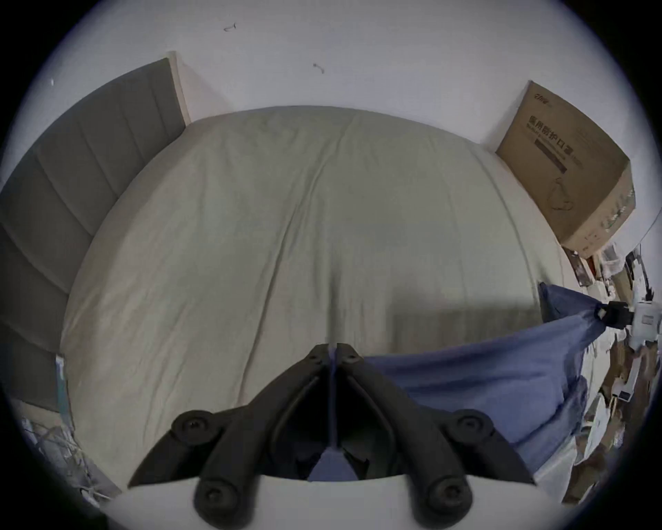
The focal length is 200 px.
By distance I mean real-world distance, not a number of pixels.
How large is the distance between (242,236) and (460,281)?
328 mm

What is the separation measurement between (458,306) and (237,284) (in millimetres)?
298

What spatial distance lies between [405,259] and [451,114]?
82.6cm

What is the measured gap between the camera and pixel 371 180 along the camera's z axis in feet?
1.14

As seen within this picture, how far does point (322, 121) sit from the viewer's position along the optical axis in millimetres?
499

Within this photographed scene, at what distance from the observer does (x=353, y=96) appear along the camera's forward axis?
0.57 meters

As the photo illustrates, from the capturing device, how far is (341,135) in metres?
0.45

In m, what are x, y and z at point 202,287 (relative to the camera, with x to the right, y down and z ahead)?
(-0.168, 0.028, 0.221)

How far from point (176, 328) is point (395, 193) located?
408mm

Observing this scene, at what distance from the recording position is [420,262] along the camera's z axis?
26.4 centimetres

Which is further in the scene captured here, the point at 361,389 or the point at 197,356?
the point at 197,356

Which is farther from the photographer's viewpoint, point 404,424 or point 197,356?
point 197,356

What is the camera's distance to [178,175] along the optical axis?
34.2 centimetres

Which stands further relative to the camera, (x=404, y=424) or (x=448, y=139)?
(x=448, y=139)

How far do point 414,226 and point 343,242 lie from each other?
125 mm

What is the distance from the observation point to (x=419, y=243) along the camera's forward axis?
281mm

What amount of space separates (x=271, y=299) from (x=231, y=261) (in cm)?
8.1

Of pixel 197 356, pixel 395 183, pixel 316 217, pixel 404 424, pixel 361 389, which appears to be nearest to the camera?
pixel 404 424

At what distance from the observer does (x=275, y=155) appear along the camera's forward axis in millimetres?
378

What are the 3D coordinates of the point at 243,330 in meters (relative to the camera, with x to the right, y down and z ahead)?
(-0.099, 0.073, 0.201)

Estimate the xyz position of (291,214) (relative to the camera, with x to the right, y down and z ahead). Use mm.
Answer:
(-60, -79, 290)

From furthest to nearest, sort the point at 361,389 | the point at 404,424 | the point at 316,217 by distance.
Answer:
the point at 316,217, the point at 361,389, the point at 404,424

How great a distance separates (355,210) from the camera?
30.2cm
